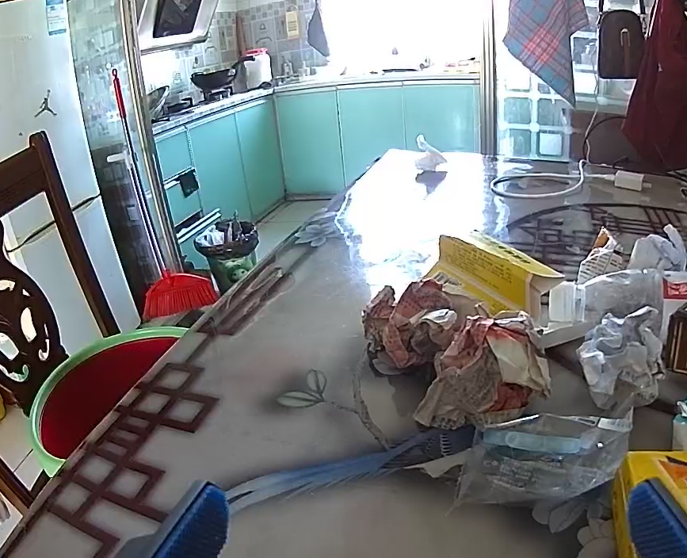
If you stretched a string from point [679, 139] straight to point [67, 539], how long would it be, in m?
1.387m
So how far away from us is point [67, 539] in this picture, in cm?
22.9cm
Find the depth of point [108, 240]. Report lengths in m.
1.816m
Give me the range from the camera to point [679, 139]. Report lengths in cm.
100.8cm
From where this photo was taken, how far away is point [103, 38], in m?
1.575m
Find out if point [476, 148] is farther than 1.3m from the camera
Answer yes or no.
Yes
